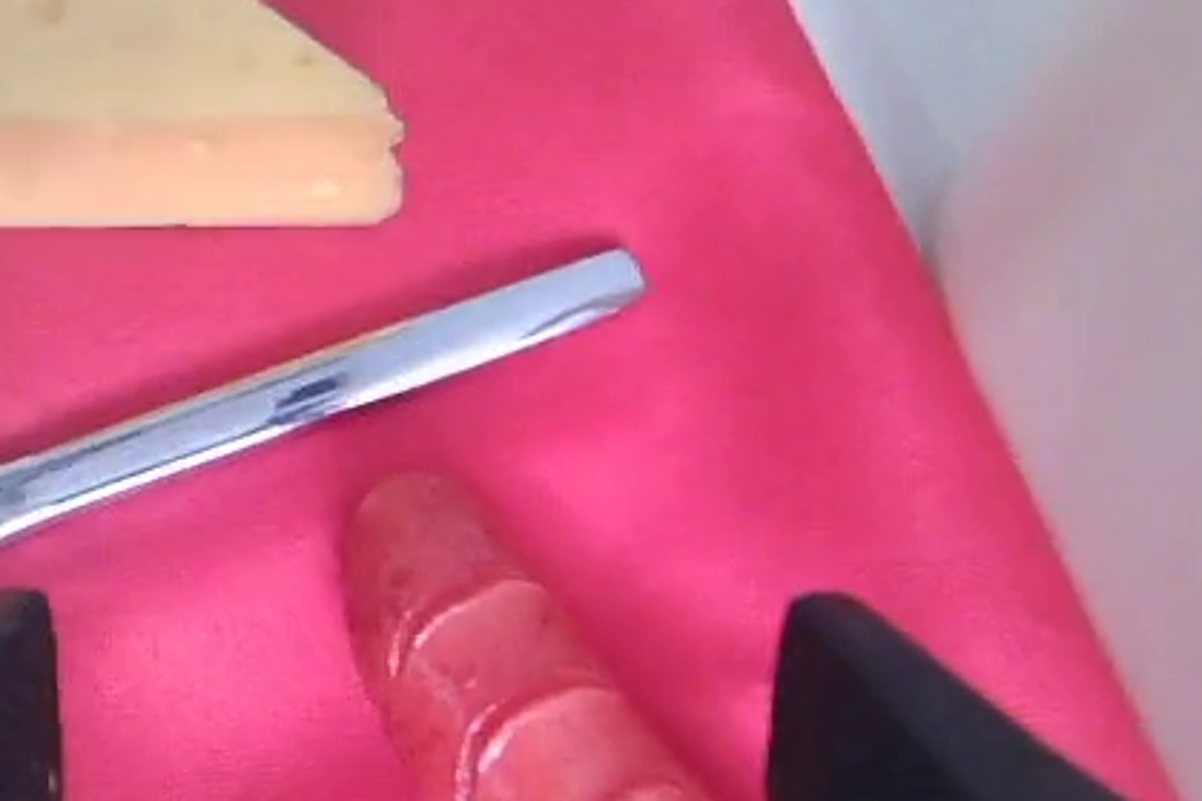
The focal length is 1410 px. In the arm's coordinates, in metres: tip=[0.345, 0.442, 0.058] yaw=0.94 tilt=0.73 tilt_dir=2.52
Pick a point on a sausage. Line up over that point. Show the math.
Sausage: pixel (546, 773)
Spot straight below the gripper: (412, 752)
Gap right in the picture: about 0.017 m
Gap up in the picture: about -0.003 m
Picture right, in the arm's axes = (cos(yaw), sin(yaw)) = (cos(0.94), sin(0.94)) = (0.590, 0.808)
Picture up, in the arm's axes = (-sin(yaw), cos(yaw)) = (-0.808, 0.590)
Move = gap right * picture right + gap up * picture up = 0.017 * (0.590, 0.808) + (-0.003) * (-0.808, 0.590) = (0.012, 0.012) m
New position = tip + move = (0.345, 0.442) + (0.012, 0.012) = (0.357, 0.454) m
Distance to move = sqrt(0.012^2 + 0.012^2) = 0.017 m
Already lined up (within 0.02 m)? 0.017 < 0.02, so yes
